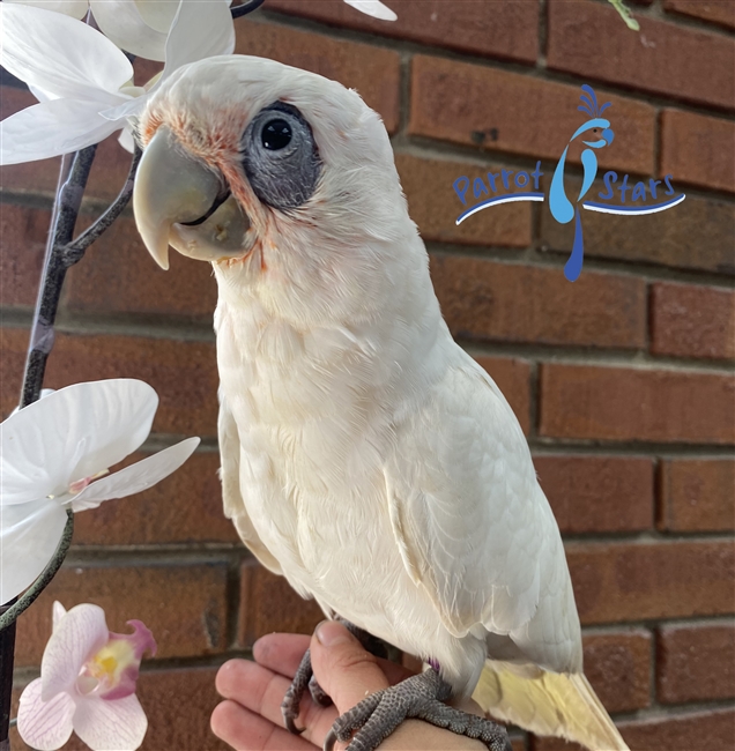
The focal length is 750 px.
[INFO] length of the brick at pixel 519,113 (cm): 21.0
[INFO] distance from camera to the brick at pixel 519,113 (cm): 64.6
